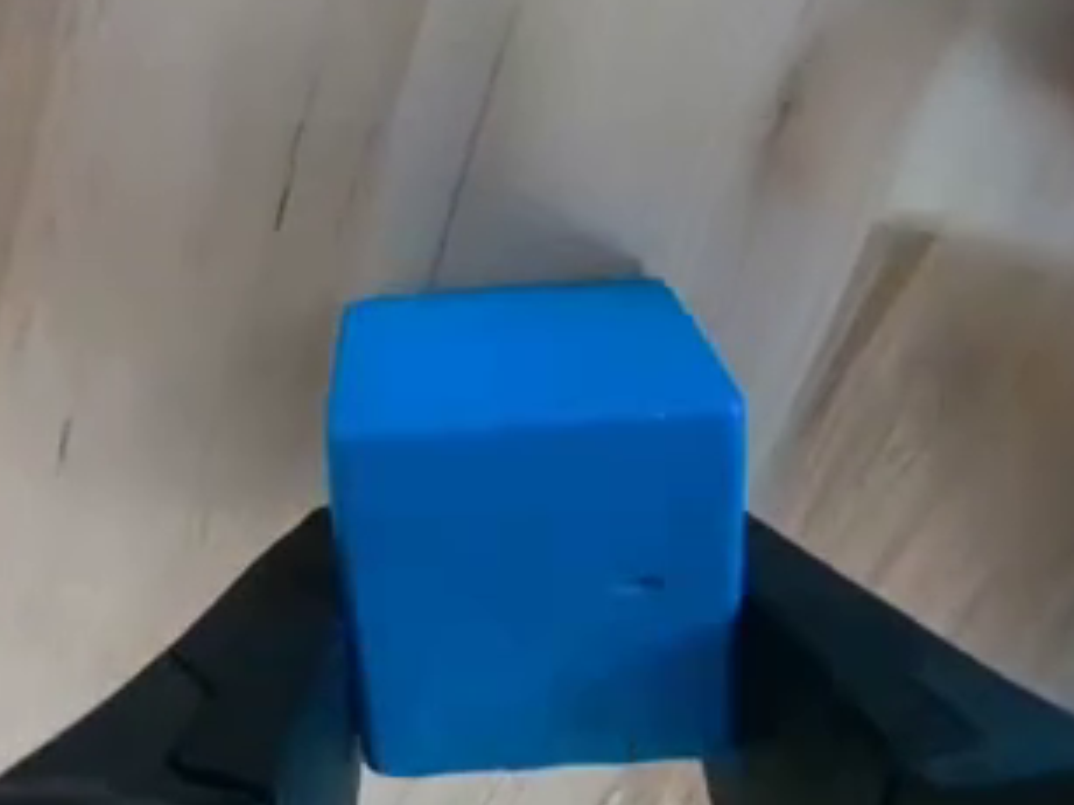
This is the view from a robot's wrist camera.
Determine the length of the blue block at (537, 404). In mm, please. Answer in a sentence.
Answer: In real life, the blue block at (537, 404) is about 40 millimetres long.
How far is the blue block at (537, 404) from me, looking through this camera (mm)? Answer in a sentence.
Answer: The blue block at (537, 404) lies at roughly 82 millimetres from the camera.
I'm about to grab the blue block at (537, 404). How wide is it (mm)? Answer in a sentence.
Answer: The width of the blue block at (537, 404) is 28 millimetres.
